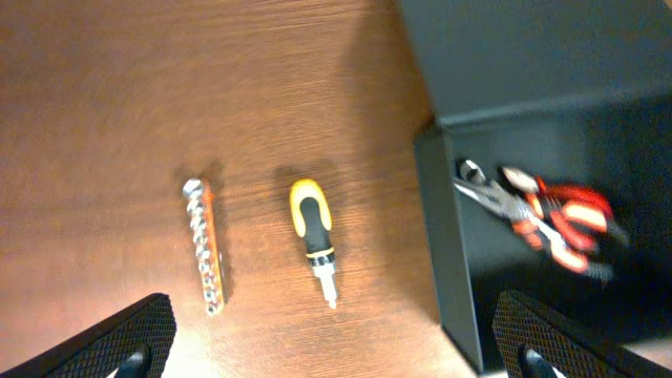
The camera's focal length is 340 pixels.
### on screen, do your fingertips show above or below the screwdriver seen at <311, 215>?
below

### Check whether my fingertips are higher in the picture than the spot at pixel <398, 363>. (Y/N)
Y

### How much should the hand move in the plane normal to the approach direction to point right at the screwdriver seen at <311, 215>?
left by 21 mm; down by 74 mm

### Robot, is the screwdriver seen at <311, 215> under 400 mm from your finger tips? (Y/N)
Y

